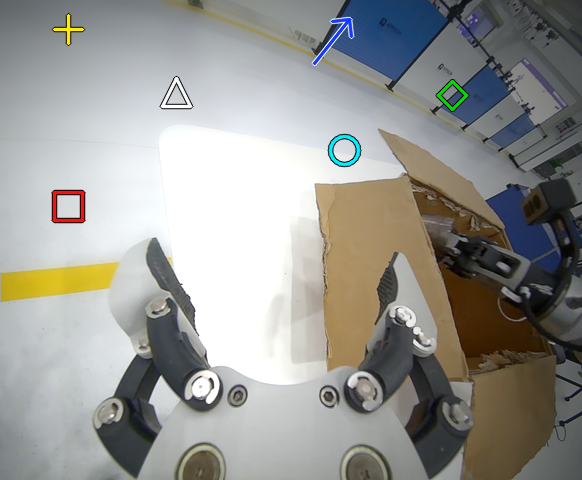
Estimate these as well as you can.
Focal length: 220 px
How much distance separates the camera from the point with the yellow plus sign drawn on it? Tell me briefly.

1.12 m from the camera.

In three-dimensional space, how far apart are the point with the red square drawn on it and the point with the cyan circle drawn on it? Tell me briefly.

About 1.93 m apart.

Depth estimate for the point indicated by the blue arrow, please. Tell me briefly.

The point indicated by the blue arrow sits about 2.28 m away.

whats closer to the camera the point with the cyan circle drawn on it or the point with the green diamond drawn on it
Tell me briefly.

The point with the cyan circle drawn on it, by the look of it.

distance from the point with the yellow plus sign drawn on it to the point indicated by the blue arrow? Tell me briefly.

They're about 2.66 m apart.

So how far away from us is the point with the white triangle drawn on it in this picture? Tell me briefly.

Roughly 1.30 m from the viewpoint.

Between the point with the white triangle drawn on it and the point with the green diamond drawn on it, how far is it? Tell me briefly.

Approximately 4.48 m.

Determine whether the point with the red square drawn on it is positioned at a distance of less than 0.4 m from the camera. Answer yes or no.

No.

